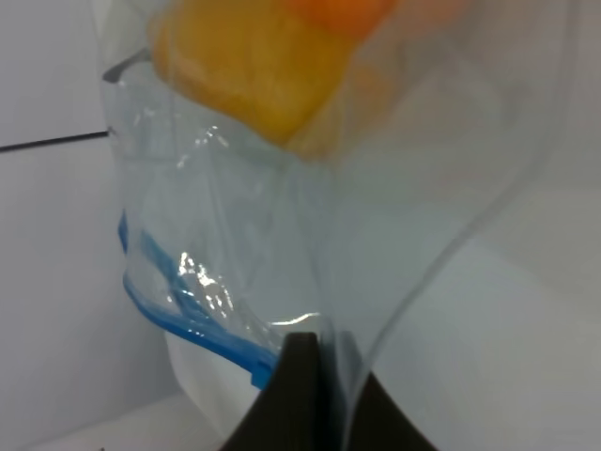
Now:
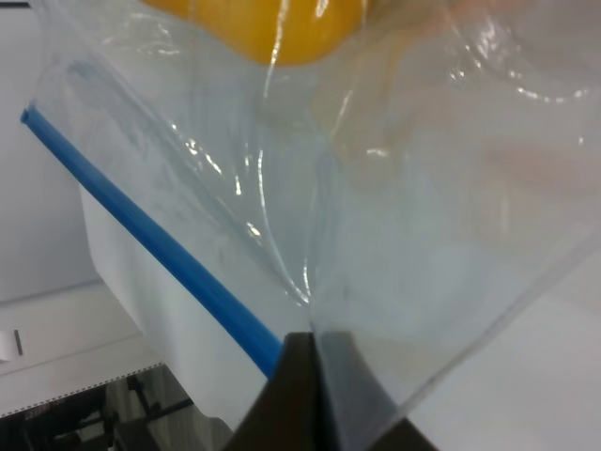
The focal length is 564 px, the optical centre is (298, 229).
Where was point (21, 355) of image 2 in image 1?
out of view
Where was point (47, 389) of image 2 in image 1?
out of view
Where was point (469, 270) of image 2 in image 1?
out of view
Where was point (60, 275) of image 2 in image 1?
[141, 391]
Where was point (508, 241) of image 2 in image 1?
out of view
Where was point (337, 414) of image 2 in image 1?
on the gripper
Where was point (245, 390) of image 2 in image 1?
out of view
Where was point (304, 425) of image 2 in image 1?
on the gripper
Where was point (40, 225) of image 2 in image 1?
[120, 343]
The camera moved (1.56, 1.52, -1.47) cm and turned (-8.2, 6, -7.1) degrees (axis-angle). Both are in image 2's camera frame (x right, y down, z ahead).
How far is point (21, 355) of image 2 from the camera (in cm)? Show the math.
Same point in image 1: out of view, so can't triangulate
Estimated depth ≈ 114.9 cm
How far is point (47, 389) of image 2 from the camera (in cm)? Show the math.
Same point in image 1: out of view, so can't triangulate
Estimated depth ≈ 124.3 cm
